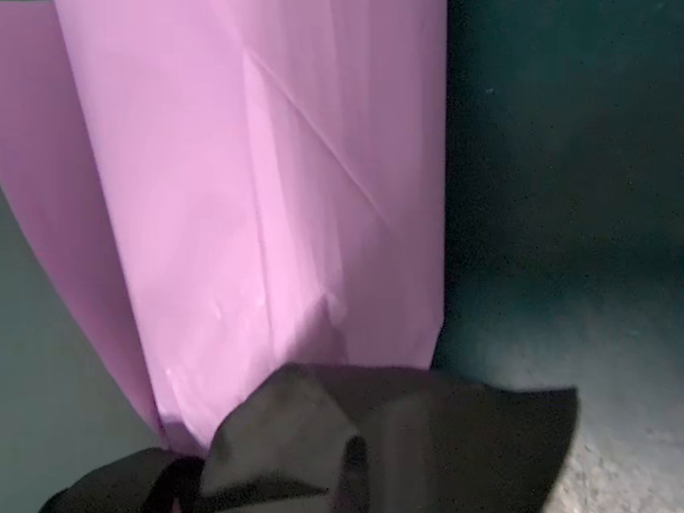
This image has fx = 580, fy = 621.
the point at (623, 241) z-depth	13.4cm
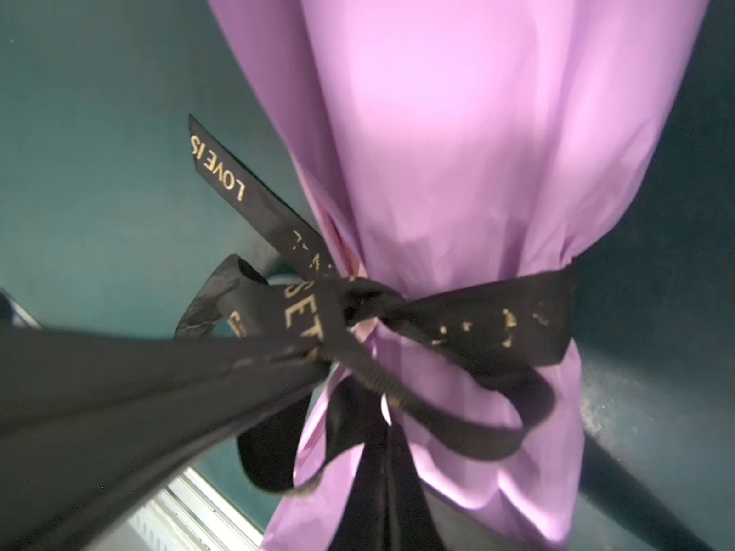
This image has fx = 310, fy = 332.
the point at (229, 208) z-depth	19.6cm
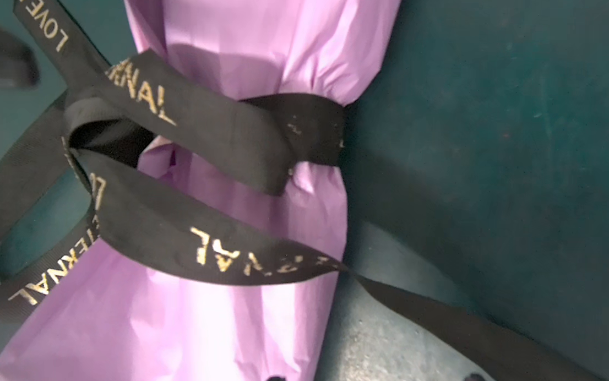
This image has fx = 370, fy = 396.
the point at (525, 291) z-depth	14.3cm
